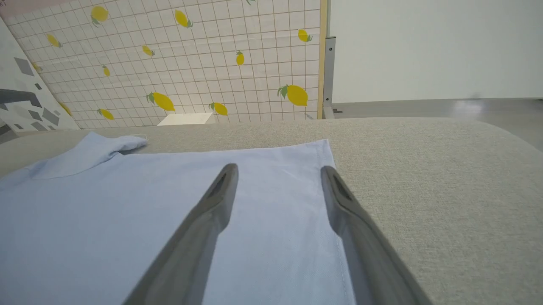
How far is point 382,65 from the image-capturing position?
2.896 ft

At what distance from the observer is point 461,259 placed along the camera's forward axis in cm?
16.0

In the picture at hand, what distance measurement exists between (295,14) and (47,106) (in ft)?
4.326

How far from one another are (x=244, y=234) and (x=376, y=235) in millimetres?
147

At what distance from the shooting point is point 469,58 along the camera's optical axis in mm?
818

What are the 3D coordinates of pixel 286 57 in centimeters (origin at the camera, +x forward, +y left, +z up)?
(75.2, -5.1, 34.0)

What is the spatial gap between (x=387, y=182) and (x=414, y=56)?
2.877ft

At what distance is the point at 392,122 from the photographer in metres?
0.348

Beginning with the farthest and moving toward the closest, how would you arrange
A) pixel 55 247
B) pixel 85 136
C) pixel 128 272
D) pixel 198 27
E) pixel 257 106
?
1. pixel 257 106
2. pixel 198 27
3. pixel 85 136
4. pixel 55 247
5. pixel 128 272

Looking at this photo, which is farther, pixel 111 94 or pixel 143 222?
pixel 111 94

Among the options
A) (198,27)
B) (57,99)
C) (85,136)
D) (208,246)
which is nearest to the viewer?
(208,246)

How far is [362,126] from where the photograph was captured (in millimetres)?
341

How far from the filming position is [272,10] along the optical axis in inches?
26.34

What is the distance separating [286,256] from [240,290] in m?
0.044

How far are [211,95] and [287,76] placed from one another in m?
0.333

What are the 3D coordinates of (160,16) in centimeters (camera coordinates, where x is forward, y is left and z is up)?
(71.6, 38.8, 47.3)

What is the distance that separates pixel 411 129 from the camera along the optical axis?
1.045 ft

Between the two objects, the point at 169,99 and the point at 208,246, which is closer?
the point at 208,246

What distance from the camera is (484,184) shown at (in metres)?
0.219

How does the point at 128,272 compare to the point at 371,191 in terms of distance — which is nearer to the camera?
the point at 128,272

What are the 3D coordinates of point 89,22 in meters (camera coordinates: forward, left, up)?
(0.752, 0.687, 0.489)

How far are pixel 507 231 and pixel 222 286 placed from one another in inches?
9.81

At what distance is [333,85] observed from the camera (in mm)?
965
